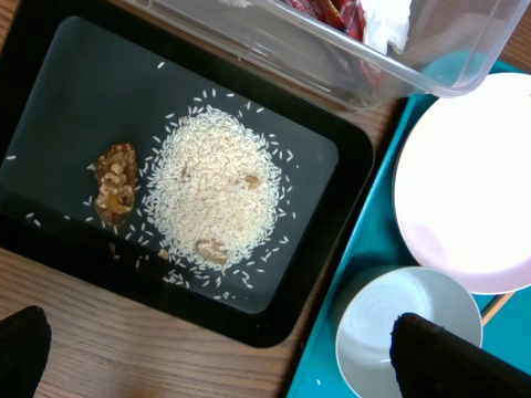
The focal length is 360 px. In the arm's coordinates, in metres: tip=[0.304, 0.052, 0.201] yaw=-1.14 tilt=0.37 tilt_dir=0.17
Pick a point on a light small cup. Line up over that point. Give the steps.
Light small cup: pixel (389, 292)
Going straight down, the gripper lands at: (196, 216)
Error right in the picture ≈ 0.171 m
Error up in the picture ≈ -0.068 m
Picture right, in the arm's axes = (cos(yaw), sin(yaw)) = (cos(-1.14), sin(-1.14)) = (0.418, -0.909)
Picture up, in the arm's axes = (-sin(yaw), cos(yaw)) = (0.909, 0.418)
Move = error right × picture right + error up × picture up = 0.171 × (0.418, -0.909) + (-0.068) × (0.909, 0.418) = (0.010, -0.184) m
Target = tip + move = (0.304, 0.052) + (0.010, -0.184) = (0.314, -0.132) m
Length of the move = √(0.010² + (-0.184)²) = 0.184 m
Lined up to begin with (within 0.02 m)? 0.184 ≥ 0.02, so no
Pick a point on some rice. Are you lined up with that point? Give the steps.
Rice: pixel (202, 203)
Going straight down, the gripper lands at: (196, 216)
Error right in the picture ≈ 0.006 m
Error up in the picture ≈ 0.010 m
Picture right, in the arm's axes = (cos(yaw), sin(yaw)) = (cos(-1.14), sin(-1.14)) = (0.418, -0.909)
Picture up, in the arm's axes = (-sin(yaw), cos(yaw)) = (0.909, 0.418)
Move = error right × picture right + error up × picture up = 0.006 × (0.418, -0.909) + 0.010 × (0.909, 0.418) = (0.012, -0.001) m
Target = tip + move = (0.304, 0.052) + (0.012, -0.001) = (0.316, 0.051) m
Length of the move = √(0.012² + (-0.001)²) = 0.012 m
Lined up (within 0.02 m)? 0.012 < 0.02, so yes
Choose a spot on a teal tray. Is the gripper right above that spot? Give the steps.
Teal tray: pixel (529, 337)
Going straight down, the gripper lands at: (196, 216)
Error right in the picture ≈ 0.321 m
Error up in the picture ≈ -0.119 m
Picture right, in the arm's axes = (cos(yaw), sin(yaw)) = (cos(-1.14), sin(-1.14)) = (0.418, -0.909)
Picture up, in the arm's axes = (-sin(yaw), cos(yaw)) = (0.909, 0.418)
Move = error right × picture right + error up × picture up = 0.321 × (0.418, -0.909) + (-0.119) × (0.909, 0.418) = (0.026, -0.342) m
Target = tip + move = (0.304, 0.052) + (0.026, -0.342) = (0.330, -0.290) m
Length of the move = √(0.026² + (-0.342)²) = 0.343 m
Lined up (within 0.02 m)? 0.343 ≥ 0.02, so no
